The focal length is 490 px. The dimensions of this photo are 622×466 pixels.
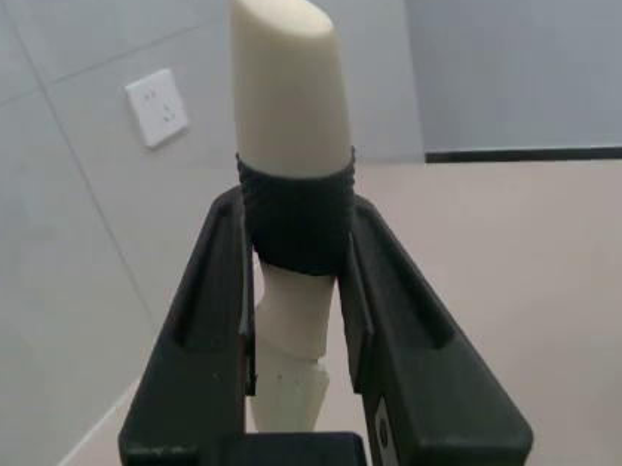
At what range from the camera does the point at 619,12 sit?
1.657 meters

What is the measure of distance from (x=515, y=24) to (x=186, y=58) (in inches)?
56.75

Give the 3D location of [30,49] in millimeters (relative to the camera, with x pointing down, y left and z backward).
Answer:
(-194, 297, -473)

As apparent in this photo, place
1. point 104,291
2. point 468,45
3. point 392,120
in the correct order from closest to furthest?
point 104,291 → point 392,120 → point 468,45

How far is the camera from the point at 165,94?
0.625m

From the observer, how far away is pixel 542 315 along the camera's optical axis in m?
0.592

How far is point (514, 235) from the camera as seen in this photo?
0.747 m

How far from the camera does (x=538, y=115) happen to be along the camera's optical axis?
1897 mm

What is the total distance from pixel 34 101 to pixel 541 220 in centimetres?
71.0

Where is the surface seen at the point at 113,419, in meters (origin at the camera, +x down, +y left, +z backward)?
(0.237, 0.252, -0.585)

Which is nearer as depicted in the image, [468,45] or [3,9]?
[3,9]

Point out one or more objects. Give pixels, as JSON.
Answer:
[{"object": "white handle", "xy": [293, 89]}]

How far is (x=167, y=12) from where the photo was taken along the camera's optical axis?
2.064 feet

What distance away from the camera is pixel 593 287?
62.1cm

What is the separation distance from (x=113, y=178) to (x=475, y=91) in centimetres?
160.1

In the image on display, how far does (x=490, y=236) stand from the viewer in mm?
755

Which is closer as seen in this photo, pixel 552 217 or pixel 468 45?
pixel 552 217

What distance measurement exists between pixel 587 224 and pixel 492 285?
7.81 inches
